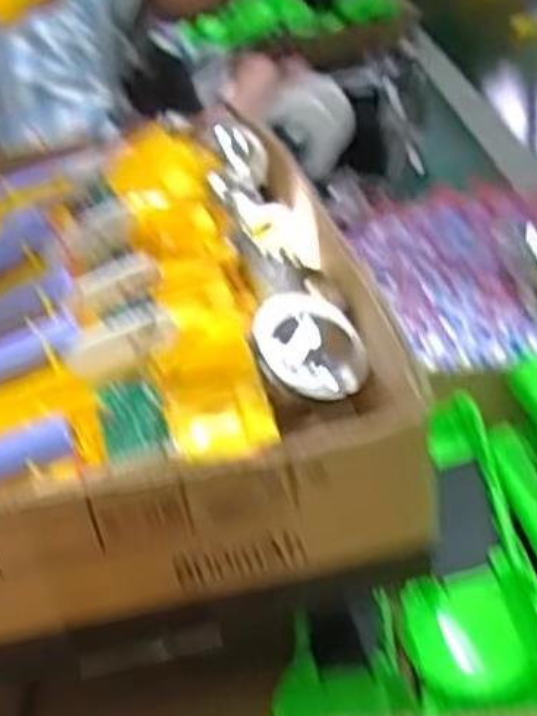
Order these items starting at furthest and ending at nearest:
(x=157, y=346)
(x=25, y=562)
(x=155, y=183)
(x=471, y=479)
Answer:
(x=155, y=183) > (x=471, y=479) > (x=157, y=346) > (x=25, y=562)

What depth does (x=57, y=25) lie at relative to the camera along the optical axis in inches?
36.41

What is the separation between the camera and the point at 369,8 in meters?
1.372

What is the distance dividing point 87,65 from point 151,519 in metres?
0.849

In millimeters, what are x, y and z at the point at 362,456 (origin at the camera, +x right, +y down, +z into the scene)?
(28, 30, 284)

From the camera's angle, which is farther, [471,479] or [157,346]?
[471,479]

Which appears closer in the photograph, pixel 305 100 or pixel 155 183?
pixel 155 183

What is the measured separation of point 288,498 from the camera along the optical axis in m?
0.285

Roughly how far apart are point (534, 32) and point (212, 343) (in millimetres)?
1406

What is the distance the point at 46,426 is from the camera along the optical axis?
1.165 ft

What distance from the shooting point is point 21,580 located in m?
0.283

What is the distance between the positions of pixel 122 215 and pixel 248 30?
92.9cm

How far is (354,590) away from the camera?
31.4 cm

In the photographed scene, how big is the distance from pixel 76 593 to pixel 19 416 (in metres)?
0.099

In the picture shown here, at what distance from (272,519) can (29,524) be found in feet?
0.246

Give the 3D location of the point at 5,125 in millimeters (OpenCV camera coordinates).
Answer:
(-293, -257, 1004)

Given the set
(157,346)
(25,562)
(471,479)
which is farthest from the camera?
(471,479)

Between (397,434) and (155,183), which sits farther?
(155,183)

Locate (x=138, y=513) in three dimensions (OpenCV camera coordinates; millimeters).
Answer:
(-40, 48, 279)

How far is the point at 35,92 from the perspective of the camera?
935mm

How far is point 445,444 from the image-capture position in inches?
17.92

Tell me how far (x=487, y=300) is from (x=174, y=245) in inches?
7.45

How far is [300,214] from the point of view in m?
0.545
